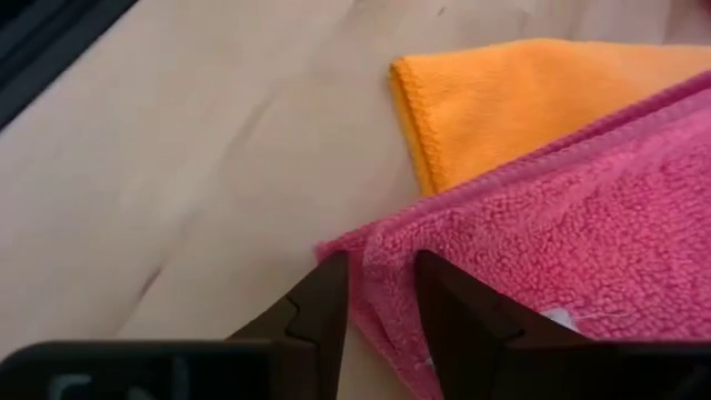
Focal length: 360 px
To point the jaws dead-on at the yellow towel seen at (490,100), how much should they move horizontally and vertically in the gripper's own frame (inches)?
1.6 inches to the right, 1.7 inches up.
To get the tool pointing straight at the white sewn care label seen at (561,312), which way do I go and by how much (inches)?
2.1 inches to the right, 0.6 inches down.
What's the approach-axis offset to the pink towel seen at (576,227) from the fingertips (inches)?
0.4 inches.
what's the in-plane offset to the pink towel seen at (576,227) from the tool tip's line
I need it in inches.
2.5 inches to the right, 0.3 inches up.
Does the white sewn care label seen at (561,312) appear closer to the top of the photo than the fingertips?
No.
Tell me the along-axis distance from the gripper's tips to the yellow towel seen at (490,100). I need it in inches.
1.7 inches.
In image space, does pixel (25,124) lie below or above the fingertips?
Above.
